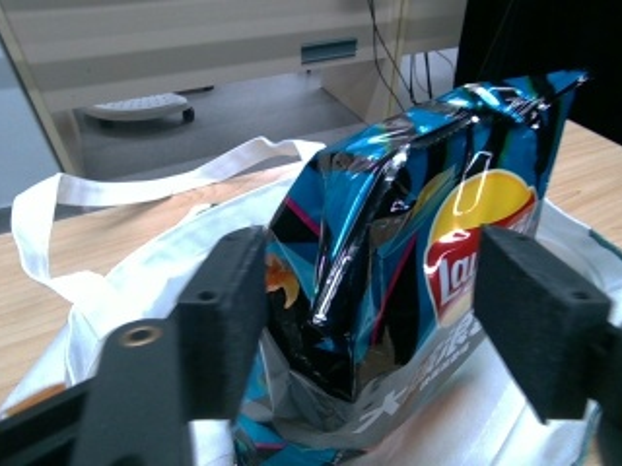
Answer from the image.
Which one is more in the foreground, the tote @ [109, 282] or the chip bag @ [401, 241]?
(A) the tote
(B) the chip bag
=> (B) the chip bag
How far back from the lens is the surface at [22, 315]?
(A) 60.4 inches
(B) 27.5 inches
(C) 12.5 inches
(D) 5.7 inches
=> (C) 12.5 inches
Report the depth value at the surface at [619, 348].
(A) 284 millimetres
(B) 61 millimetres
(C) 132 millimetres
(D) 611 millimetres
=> (B) 61 millimetres
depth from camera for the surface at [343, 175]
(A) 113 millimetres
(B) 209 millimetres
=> (A) 113 millimetres
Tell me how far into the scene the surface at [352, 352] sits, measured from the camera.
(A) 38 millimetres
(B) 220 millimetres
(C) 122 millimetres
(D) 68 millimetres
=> (C) 122 millimetres
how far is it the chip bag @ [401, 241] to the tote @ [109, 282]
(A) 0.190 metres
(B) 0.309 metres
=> (A) 0.190 metres
